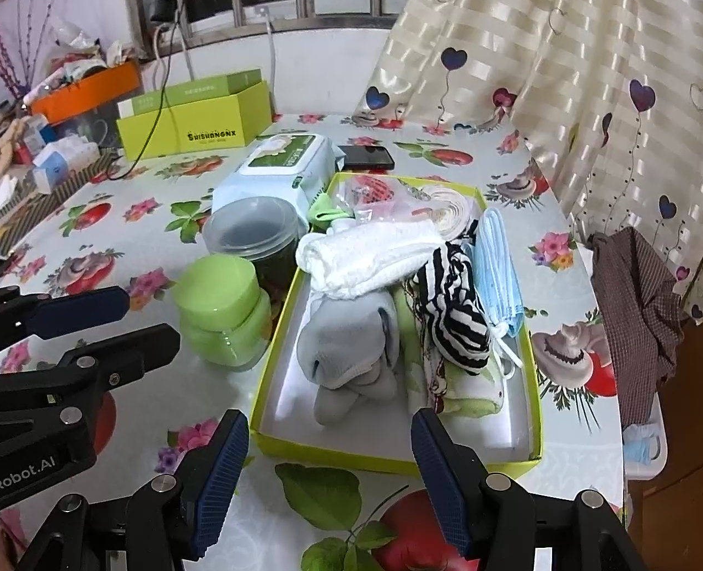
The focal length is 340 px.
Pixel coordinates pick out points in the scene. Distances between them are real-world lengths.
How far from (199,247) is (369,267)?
0.663 feet

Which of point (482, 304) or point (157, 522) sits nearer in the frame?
point (157, 522)

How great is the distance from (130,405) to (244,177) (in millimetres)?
214

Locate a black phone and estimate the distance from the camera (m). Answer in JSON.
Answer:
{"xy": [367, 157], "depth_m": 0.445}

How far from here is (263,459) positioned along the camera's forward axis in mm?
166

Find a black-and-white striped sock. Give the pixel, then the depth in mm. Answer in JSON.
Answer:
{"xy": [455, 312], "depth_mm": 165}

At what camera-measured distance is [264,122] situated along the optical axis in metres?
0.579

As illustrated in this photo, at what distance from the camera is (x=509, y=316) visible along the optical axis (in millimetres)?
191

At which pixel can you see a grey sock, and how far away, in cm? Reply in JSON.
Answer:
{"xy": [345, 350], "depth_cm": 16.9}

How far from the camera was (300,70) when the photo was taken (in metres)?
0.576

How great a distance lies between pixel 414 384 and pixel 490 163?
413 millimetres

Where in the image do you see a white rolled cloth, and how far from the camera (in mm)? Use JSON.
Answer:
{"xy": [367, 262], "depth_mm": 187}

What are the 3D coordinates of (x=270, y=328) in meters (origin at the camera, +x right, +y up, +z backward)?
(-0.052, -0.027, -0.212)

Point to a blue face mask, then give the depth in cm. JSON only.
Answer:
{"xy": [494, 268], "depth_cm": 20.3}

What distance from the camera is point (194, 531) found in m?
0.055

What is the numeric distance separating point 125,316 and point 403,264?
0.753 feet

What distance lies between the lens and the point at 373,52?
0.525m

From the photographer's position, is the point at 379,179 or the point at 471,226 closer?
the point at 379,179

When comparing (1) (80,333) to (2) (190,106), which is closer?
(1) (80,333)

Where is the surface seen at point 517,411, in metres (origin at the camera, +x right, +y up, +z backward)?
(0.101, -0.072, -0.176)

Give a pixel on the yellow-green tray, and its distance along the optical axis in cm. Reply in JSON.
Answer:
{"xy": [383, 464], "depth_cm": 14.5}

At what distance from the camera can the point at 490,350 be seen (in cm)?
17.0

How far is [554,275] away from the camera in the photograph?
278 millimetres
